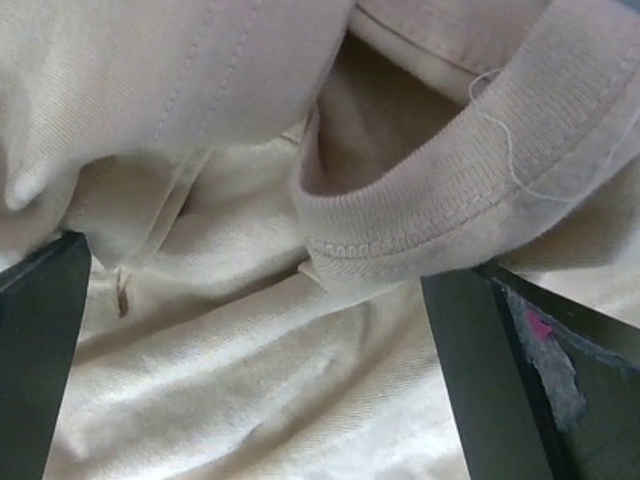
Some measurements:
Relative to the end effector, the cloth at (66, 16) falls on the left.
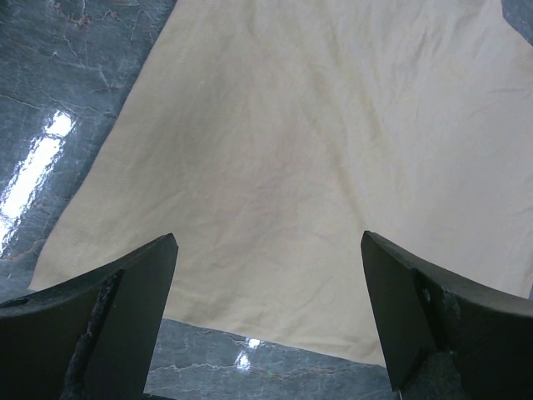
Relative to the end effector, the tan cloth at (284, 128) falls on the right.
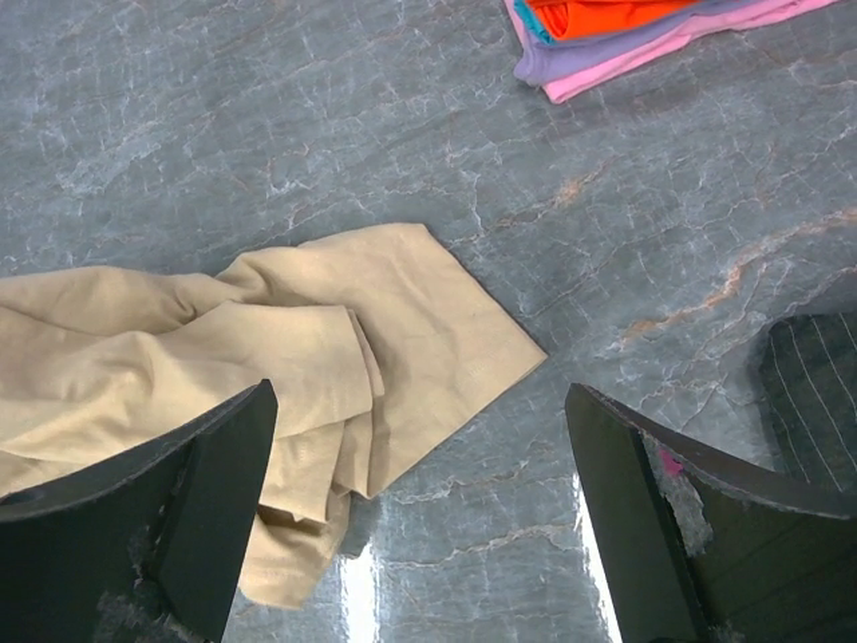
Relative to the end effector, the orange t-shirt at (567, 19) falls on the right.
